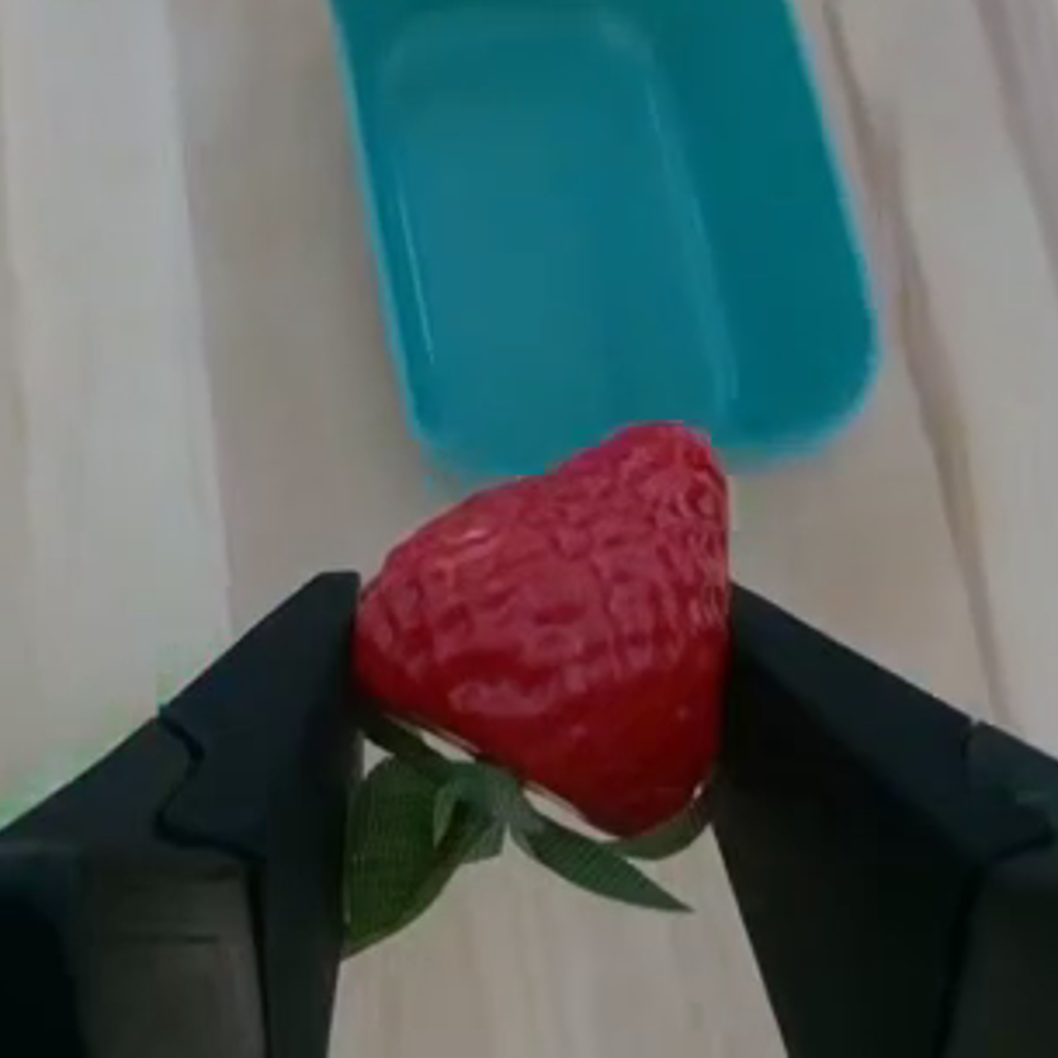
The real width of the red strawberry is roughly 26 mm.
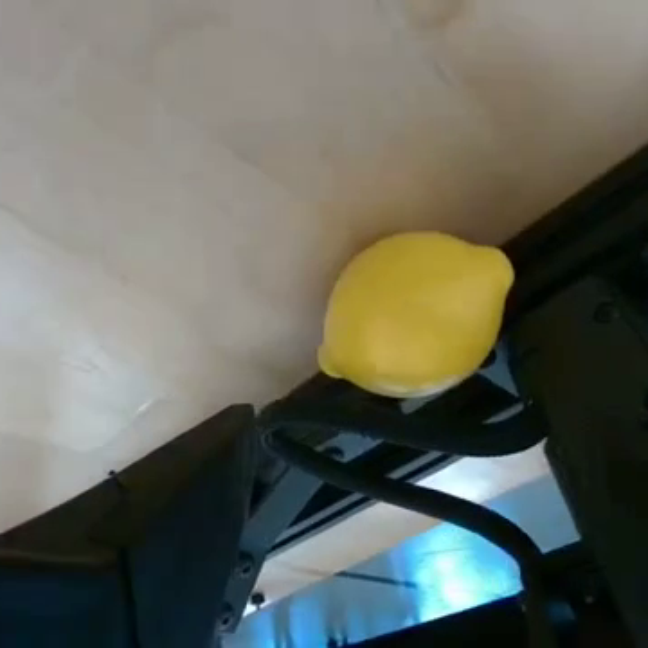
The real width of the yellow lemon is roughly 48 mm.
